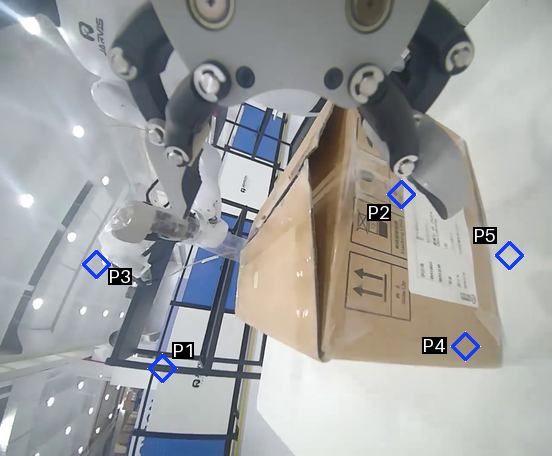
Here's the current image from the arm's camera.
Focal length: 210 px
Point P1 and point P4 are 98 centimeters apart.
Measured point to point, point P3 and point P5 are 576 centimeters apart.
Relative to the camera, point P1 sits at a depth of 75 centimeters.
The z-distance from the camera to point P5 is 15 centimeters.
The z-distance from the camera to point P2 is 15 centimeters.
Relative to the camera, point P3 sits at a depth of 407 centimeters.
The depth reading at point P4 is 13 centimeters.
